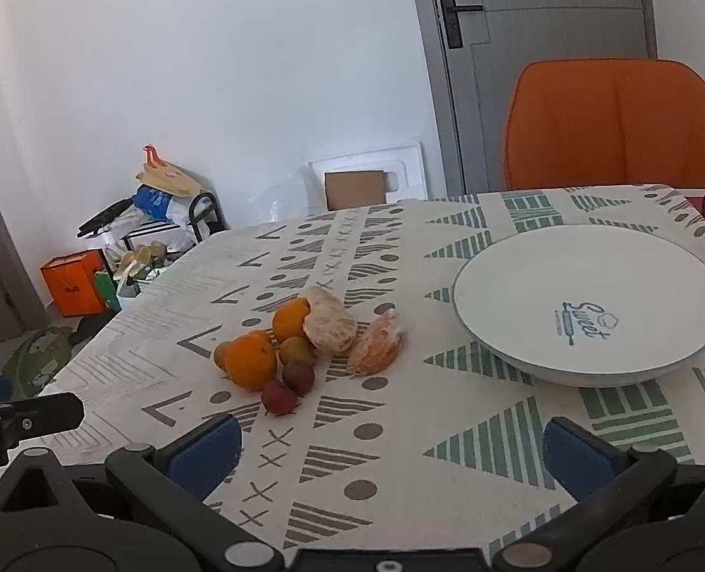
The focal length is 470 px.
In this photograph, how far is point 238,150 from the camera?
1.917 metres

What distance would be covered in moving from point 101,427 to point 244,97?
171.7 cm

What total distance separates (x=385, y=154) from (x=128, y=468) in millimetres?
1793

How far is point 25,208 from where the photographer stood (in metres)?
2.258

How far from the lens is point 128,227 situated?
199.5 cm

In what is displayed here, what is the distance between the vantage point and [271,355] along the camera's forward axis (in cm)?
35.1

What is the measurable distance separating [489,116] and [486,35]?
312 millimetres

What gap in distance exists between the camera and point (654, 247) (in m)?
0.338

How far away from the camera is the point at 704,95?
632 mm

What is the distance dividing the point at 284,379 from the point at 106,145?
85.53 inches

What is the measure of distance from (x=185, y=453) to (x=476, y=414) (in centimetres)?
21.9

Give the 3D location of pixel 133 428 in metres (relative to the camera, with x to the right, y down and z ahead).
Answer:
(-0.179, 0.113, 0.342)

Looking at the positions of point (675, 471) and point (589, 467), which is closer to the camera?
point (675, 471)

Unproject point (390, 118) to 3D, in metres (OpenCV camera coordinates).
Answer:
(0.137, -0.641, 1.728)

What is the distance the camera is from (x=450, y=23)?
1489 mm

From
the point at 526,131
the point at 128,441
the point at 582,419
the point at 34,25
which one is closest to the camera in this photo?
the point at 582,419

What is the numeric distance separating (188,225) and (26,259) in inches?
53.65

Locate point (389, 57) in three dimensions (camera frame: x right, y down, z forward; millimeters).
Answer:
(123, -851, 1610)

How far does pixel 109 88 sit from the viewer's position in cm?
186.7

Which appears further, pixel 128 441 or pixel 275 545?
pixel 128 441

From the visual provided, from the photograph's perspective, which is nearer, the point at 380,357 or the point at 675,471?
the point at 675,471

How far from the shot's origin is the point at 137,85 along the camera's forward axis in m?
1.842

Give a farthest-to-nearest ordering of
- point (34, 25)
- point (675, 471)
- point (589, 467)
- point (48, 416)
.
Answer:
point (34, 25) > point (48, 416) > point (589, 467) > point (675, 471)
